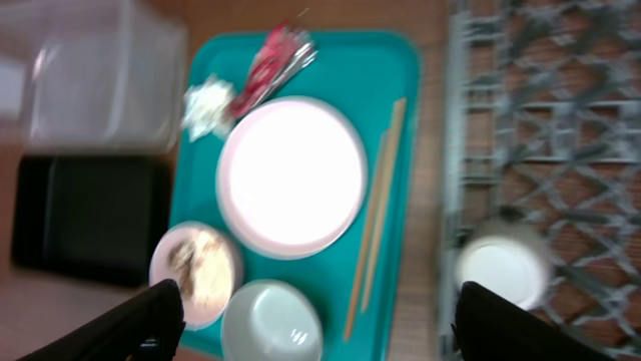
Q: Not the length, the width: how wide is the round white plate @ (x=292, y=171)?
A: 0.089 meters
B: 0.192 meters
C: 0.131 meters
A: B
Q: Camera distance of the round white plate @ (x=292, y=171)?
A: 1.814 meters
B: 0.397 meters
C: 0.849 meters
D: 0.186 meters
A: B
